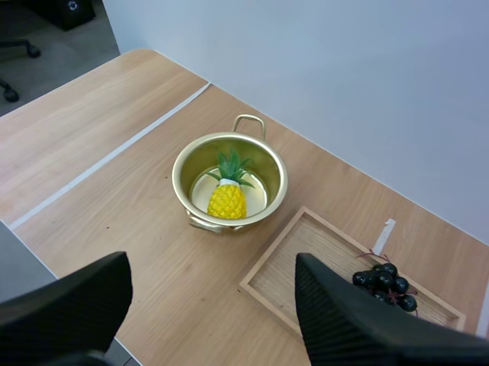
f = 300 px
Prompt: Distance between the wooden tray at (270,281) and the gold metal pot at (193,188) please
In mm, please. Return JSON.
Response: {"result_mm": 189}

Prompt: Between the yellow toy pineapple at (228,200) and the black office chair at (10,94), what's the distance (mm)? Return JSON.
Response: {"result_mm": 1643}

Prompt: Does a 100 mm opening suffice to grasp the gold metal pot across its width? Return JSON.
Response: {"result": false}

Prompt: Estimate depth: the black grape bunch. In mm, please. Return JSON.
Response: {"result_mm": 375}

